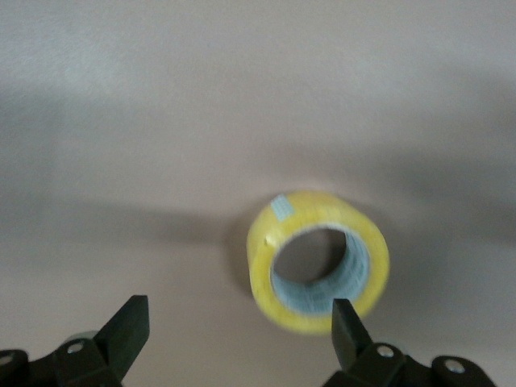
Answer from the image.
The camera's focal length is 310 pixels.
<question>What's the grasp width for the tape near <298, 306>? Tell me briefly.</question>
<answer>About 0.111 m.</answer>
